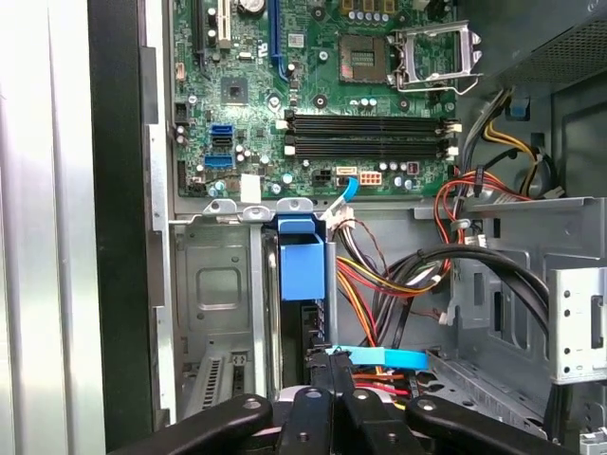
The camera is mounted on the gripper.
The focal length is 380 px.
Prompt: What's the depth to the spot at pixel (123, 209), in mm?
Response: 148 millimetres

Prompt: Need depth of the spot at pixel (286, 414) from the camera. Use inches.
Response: 4.3 inches

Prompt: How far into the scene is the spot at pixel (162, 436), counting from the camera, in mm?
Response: 90 millimetres

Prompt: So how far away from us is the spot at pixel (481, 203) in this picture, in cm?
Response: 30.6 centimetres

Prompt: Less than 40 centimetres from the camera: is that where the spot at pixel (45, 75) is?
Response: yes

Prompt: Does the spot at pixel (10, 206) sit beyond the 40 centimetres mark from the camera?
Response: no

